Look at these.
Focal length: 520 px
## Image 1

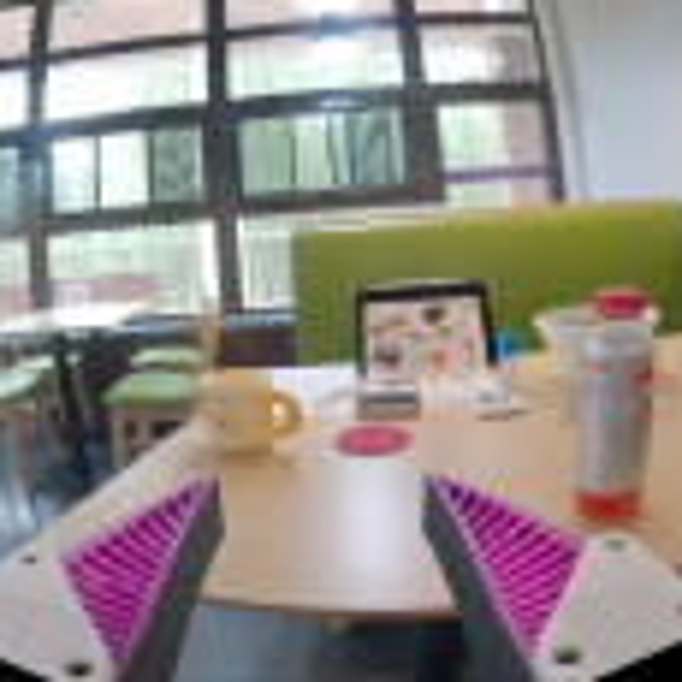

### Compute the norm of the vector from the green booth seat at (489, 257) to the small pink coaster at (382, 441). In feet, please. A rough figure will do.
3

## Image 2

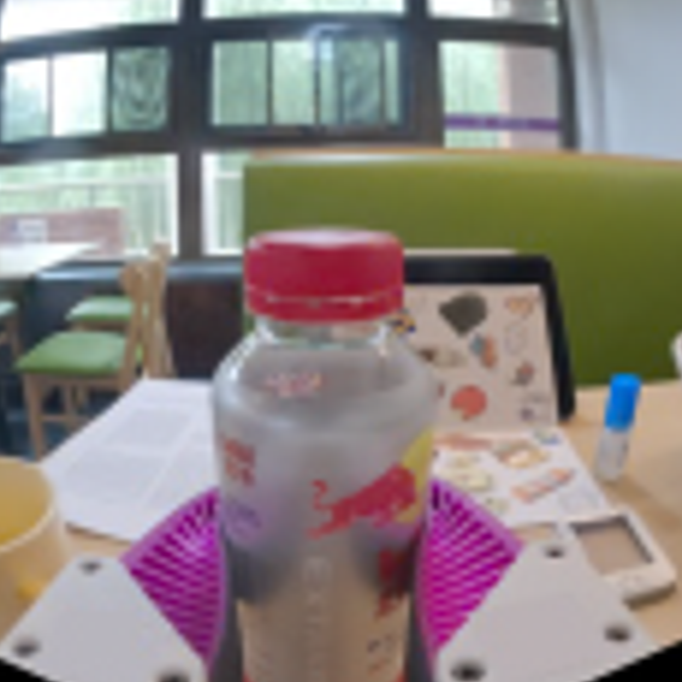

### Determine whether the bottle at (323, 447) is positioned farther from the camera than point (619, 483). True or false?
False

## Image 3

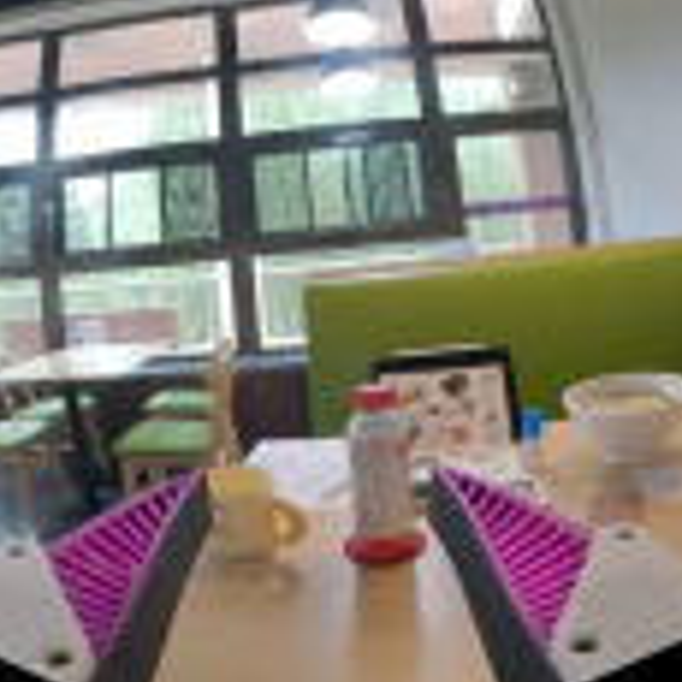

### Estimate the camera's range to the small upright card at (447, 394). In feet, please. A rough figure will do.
3

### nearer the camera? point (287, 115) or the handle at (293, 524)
handle at (293, 524)

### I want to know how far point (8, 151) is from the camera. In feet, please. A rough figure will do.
10

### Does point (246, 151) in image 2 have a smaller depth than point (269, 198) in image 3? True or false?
True

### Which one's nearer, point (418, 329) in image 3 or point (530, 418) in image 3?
point (530, 418) in image 3

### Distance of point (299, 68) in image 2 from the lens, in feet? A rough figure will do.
9

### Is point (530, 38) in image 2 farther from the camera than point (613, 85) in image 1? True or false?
True

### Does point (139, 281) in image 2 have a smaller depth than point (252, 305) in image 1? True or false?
True

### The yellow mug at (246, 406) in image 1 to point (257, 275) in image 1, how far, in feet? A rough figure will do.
10

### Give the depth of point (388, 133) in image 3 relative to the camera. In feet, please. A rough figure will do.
11

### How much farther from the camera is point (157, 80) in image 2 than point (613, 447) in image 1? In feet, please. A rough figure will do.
7

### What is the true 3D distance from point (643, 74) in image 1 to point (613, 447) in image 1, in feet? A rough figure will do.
8

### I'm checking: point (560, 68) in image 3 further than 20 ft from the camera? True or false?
False

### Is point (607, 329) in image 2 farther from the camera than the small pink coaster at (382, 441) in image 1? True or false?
True

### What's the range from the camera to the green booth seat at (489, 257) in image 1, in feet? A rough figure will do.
5

